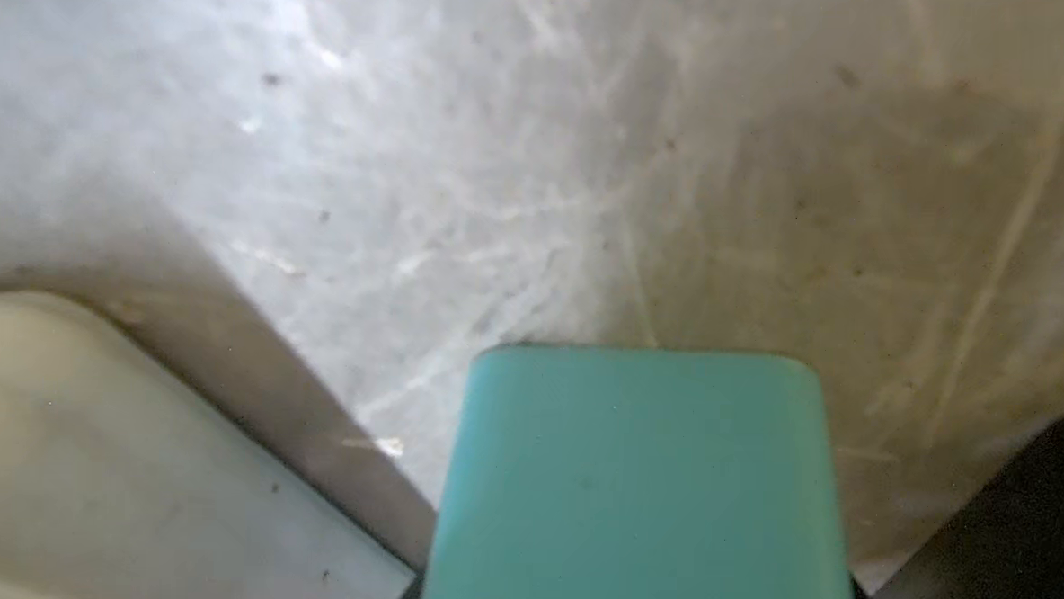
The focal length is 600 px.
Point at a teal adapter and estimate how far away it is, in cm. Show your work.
Location: (634, 489)
Edge pixels: (436, 527), (843, 545)
Apparent span = sqrt((843 - 436)^2 + (545 - 527)^2) = 407 px
Actual span: about 4.4 cm
Distance from the camera = focal length * actual span / apparent span = 600 * 4.4 / 407 = 6.5 cm
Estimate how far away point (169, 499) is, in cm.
7.7
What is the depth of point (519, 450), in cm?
6.7
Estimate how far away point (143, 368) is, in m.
0.075
